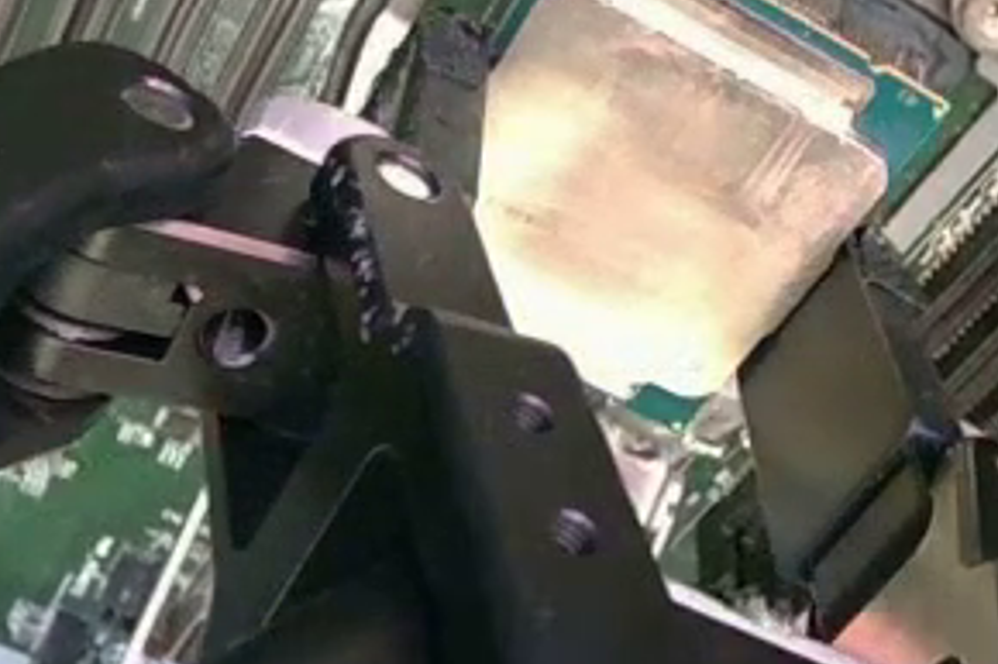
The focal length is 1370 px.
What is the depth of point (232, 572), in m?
0.101
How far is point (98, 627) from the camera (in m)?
0.228
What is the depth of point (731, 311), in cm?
15.2
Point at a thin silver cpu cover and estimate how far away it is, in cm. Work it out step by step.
Location: (676, 163)
Opposite edges: (494, 83), (812, 281)
Span in pixels = √((812 - 494)² + (281 - 83)²) = 375 px
Real span ≈ 4.1 cm
Distance = focal length · real span / span in pixels = 1370 · 4.1 / 375 = 15.0 cm
